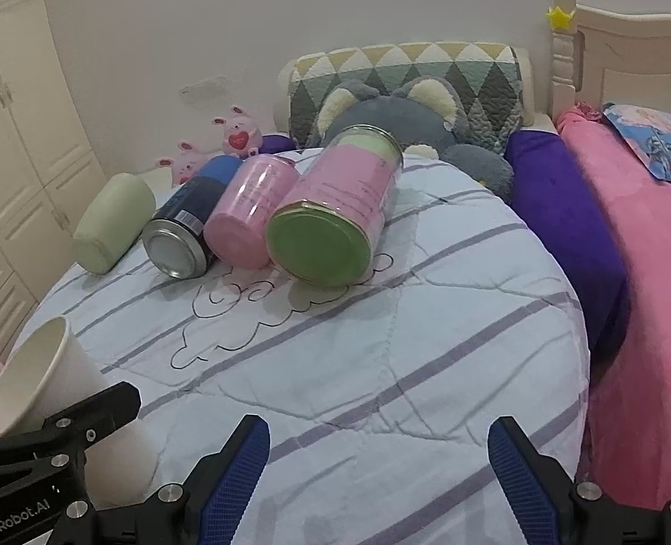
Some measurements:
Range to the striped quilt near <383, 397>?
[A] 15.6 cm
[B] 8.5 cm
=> [A]
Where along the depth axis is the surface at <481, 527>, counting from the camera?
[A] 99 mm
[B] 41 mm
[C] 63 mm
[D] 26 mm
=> [A]
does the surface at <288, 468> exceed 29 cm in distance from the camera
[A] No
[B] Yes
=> [A]
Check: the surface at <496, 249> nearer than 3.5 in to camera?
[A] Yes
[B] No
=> [B]
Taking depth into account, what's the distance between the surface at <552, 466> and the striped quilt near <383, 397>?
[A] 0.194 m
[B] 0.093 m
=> [B]
